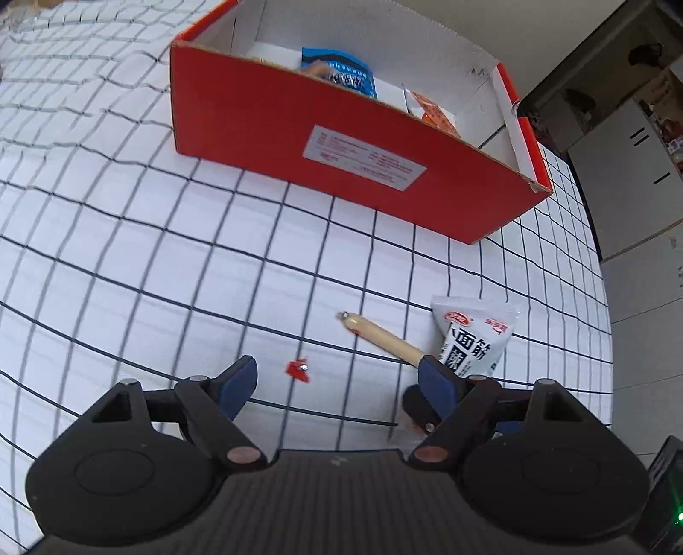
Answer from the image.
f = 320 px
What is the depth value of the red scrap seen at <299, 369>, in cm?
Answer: around 20.1 cm
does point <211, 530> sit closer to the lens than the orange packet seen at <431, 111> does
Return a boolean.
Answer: true
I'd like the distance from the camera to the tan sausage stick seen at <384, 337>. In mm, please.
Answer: around 220 mm
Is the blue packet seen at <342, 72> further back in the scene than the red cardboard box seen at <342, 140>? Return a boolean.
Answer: true
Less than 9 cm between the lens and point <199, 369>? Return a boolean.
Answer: false
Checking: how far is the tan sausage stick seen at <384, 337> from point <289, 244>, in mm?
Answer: around 94 mm
